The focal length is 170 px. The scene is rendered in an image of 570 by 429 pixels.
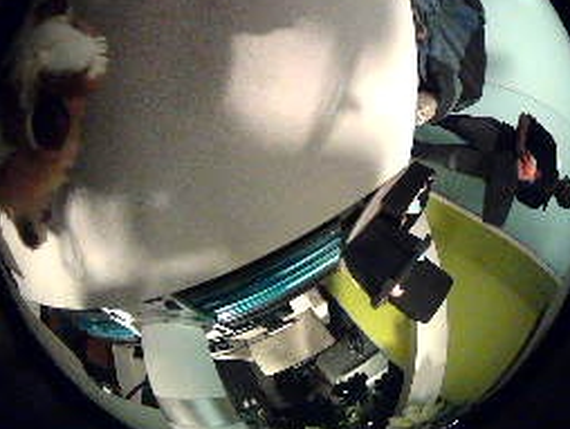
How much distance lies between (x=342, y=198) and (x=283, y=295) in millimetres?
223

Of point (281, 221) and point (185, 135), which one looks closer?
point (185, 135)

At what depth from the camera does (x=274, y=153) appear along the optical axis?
0.281ft

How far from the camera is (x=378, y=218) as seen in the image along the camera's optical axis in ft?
2.741

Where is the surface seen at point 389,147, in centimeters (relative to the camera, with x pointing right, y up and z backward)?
(10.1, 5.8, -13.3)

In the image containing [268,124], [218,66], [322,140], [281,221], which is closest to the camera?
[218,66]

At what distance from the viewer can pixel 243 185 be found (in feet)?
0.291

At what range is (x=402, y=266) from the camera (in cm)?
62.3

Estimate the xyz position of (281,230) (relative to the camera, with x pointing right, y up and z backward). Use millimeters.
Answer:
(-2, -12, -124)

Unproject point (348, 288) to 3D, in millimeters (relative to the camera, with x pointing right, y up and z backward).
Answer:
(656, -816, -1717)

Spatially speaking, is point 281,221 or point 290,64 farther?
point 281,221

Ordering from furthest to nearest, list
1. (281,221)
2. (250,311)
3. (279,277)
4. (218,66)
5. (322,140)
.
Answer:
(250,311), (279,277), (281,221), (322,140), (218,66)

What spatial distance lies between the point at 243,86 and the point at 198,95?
2.0 cm

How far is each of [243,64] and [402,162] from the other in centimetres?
19.6

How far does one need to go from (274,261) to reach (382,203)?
786 mm

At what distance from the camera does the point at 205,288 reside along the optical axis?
0.193 metres

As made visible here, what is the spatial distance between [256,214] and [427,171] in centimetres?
102.5

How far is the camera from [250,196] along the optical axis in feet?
0.311

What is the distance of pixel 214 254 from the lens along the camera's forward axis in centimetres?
10.9

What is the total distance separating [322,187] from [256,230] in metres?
0.054

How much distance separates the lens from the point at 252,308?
274 millimetres

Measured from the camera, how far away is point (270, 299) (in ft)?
0.918

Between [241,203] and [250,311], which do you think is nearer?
[241,203]
